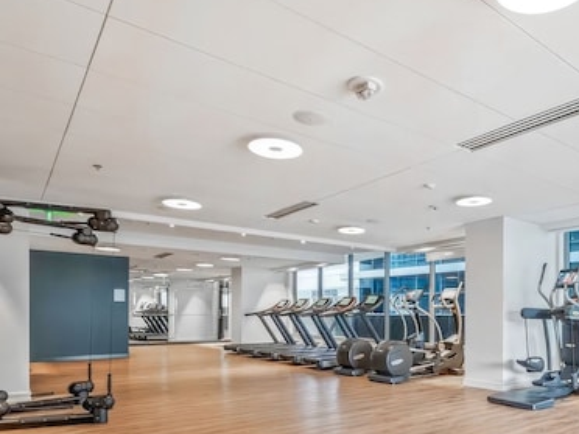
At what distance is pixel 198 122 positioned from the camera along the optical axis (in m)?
3.79

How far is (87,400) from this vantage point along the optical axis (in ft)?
17.2

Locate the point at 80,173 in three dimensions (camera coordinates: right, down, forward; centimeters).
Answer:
(-219, -44, 538)

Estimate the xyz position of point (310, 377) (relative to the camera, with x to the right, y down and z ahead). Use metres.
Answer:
(0.39, 2.87, 8.15)

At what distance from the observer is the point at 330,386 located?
7.10 meters

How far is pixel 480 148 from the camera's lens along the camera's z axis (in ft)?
13.3

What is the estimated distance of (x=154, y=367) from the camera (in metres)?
9.74

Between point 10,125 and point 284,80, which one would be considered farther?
point 10,125

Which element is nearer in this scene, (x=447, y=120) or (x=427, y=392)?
(x=447, y=120)

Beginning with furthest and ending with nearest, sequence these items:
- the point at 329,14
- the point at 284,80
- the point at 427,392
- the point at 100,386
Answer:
1. the point at 100,386
2. the point at 427,392
3. the point at 284,80
4. the point at 329,14

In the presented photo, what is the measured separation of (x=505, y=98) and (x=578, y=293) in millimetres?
4284

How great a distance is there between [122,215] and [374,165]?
436 cm

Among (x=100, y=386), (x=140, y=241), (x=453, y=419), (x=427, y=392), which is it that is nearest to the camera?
(x=453, y=419)

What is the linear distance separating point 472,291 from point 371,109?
4.78 m

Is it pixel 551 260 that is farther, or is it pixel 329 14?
pixel 551 260

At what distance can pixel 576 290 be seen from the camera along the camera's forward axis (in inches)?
236

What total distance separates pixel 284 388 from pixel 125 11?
583 centimetres

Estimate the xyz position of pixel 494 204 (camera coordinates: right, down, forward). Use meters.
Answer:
(2.77, -0.17, 6.05)

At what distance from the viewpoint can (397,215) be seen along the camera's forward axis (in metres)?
6.92

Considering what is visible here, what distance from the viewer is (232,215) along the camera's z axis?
7.51 metres

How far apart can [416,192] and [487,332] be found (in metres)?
2.78

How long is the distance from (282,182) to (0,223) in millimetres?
2908

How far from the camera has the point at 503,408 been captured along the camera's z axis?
5170 mm
